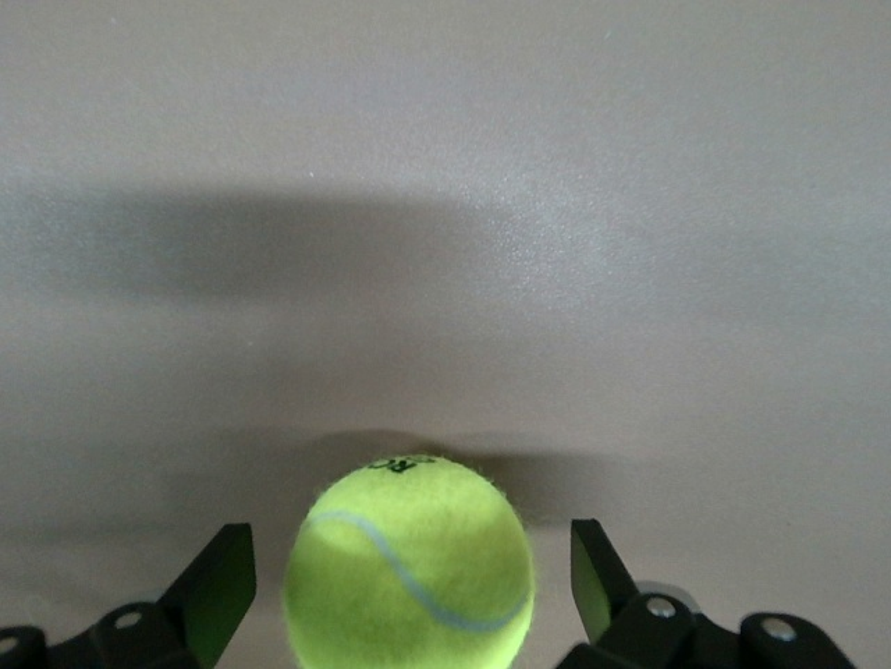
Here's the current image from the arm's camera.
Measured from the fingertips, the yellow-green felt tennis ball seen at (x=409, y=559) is 4.1 centimetres away.
